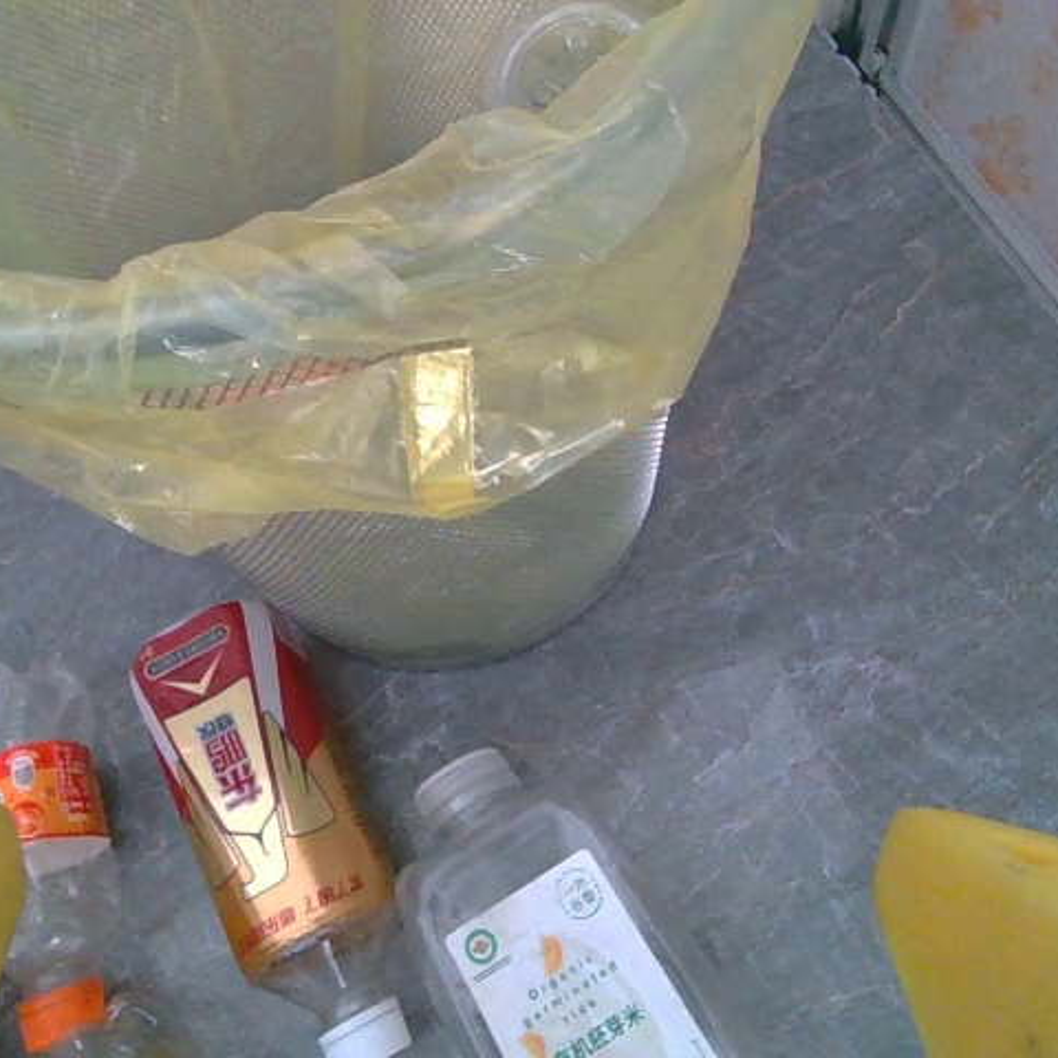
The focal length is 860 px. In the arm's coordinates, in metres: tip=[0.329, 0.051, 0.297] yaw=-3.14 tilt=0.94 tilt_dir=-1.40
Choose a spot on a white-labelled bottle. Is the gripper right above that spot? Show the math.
White-labelled bottle: at (543, 957)
Where the gripper would land: (597, 922)
Offset right in the image ≈ -0.019 m
Offset up in the image ≈ -0.011 m
Image right, in the arm's axes = (cos(yaw), sin(yaw)) = (cos(-3.14), sin(-3.14)) = (-1.000, -0.002)
Image up, in the arm's axes = (-sin(yaw), cos(yaw)) = (0.002, -1.000)
Move = offset right · image right + offset up · image up = -0.019 · (-1.000, -0.002) + (-0.011) · (0.002, -1.000) = (0.019, 0.011) m
New position = tip + move = (0.329, 0.051) + (0.019, 0.011) = (0.348, 0.062) m
Length of the move = √(0.019² + 0.011²) = 0.022 m
Lined up (within 0.02 m)? 0.022 ≥ 0.02, so no
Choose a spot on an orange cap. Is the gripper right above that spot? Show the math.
Orange cap: at (54, 1015)
Where the gripper would land: (597, 922)
Offset right in the image ≈ -0.209 m
Offset up in the image ≈ -0.032 m
Image right, in the arm's axes = (cos(yaw), sin(yaw)) = (cos(-3.14), sin(-3.14)) = (-1.000, -0.002)
Image up, in the arm's axes = (-sin(yaw), cos(yaw)) = (0.002, -1.000)
Move = offset right · image right + offset up · image up = -0.209 · (-1.000, -0.002) + (-0.032) · (0.002, -1.000) = (0.209, 0.032) m
New position = tip + move = (0.329, 0.051) + (0.209, 0.032) = (0.538, 0.083) m
Length of the move = √(0.209² + 0.032²) = 0.211 m
Lined up (within 0.02 m)? 0.211 ≥ 0.02, so no
